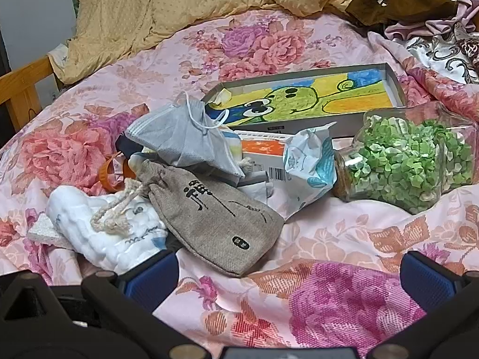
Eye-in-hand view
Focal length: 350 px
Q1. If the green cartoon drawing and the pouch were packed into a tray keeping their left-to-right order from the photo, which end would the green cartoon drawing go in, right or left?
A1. Right.

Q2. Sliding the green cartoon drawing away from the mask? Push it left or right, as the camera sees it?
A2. Right.

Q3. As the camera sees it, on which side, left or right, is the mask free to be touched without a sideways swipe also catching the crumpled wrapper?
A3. Left.

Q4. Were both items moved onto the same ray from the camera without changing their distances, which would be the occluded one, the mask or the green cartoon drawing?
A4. The green cartoon drawing.

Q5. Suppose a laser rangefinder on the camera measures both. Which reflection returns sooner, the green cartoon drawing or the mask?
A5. The mask.

